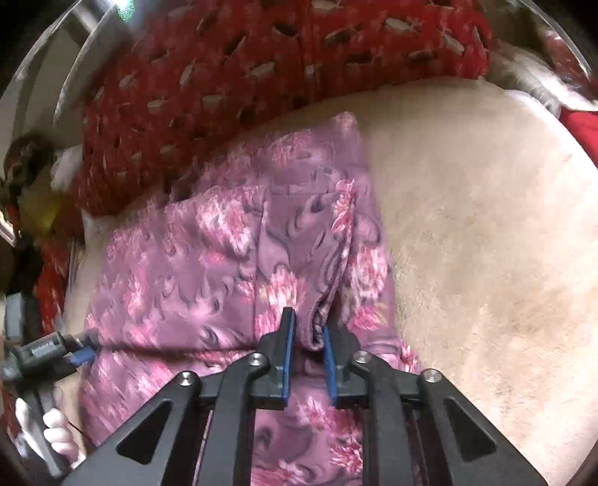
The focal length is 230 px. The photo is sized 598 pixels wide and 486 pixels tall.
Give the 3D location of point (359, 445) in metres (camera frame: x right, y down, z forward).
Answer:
(0.023, 0.080, 0.069)

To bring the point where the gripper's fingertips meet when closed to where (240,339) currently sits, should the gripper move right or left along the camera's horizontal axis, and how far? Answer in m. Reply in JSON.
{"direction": "left", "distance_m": 0.033}

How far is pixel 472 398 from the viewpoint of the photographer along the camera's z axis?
0.06 meters

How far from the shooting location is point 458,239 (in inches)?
4.02

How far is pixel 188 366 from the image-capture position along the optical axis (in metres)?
0.12

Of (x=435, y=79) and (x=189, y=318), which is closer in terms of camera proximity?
(x=189, y=318)

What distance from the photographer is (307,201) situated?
0.418ft

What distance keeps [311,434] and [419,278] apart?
0.09 meters

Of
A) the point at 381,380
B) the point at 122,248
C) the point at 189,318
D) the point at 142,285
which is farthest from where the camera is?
the point at 122,248

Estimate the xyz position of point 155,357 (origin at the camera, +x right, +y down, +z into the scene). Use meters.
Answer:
(-0.111, 0.078, 0.134)

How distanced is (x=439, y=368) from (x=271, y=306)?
8.4 centimetres

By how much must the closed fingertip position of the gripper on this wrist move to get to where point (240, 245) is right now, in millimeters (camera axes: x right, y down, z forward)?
(-38, -42, 3)

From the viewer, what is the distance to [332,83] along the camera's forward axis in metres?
0.26

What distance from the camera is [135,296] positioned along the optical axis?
170mm

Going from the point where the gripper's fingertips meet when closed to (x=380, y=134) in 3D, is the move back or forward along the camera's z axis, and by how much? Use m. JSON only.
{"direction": "forward", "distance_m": 0.039}

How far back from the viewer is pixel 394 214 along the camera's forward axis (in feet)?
0.41

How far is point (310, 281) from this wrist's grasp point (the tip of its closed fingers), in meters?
0.03

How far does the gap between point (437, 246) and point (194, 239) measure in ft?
0.54

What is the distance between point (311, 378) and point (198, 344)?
2.66 inches

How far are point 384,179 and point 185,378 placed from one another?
153 mm

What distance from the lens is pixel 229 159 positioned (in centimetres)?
22.2

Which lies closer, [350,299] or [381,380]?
[381,380]

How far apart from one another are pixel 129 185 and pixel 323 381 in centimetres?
57.1

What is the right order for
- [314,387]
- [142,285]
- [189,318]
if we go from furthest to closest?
1. [142,285]
2. [189,318]
3. [314,387]

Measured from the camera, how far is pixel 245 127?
322 millimetres

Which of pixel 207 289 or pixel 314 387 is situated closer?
pixel 314 387

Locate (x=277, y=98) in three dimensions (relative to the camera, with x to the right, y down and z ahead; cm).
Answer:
(-3.8, -22.5, 28.0)
